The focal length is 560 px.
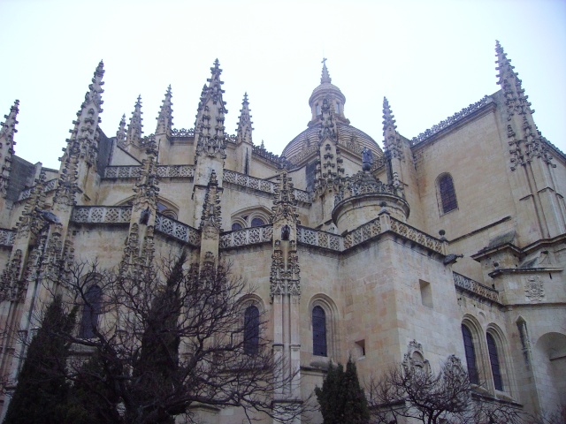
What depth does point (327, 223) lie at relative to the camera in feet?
89.8

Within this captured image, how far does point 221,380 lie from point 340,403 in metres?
3.53

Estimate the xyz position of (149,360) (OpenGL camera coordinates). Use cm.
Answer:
(-318, -356, -1326)

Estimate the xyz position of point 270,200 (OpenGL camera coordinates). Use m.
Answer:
(-0.68, 0.63, -29.36)

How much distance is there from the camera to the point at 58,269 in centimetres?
1922

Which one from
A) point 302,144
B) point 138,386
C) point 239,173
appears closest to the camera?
point 138,386

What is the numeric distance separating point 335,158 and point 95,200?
41.1 ft

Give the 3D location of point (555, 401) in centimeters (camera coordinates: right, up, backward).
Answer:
(1133, -788, -2306)

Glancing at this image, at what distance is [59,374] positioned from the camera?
12531 mm

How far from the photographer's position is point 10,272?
19859 mm

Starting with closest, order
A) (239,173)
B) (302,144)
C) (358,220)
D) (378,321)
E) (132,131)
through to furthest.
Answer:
(378,321)
(358,220)
(239,173)
(132,131)
(302,144)

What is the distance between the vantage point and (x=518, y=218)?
92.0ft

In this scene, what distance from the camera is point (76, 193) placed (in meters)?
23.9

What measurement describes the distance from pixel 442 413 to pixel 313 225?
12.3 m

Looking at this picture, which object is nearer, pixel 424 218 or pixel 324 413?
pixel 324 413

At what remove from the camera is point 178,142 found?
35.4 meters

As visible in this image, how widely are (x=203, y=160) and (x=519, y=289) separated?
15914 mm

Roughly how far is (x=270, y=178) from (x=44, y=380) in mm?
19953

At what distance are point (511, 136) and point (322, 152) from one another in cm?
1010

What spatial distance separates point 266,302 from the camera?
2048 centimetres

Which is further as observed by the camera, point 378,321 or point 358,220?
point 358,220

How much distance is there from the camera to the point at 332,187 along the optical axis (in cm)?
2856
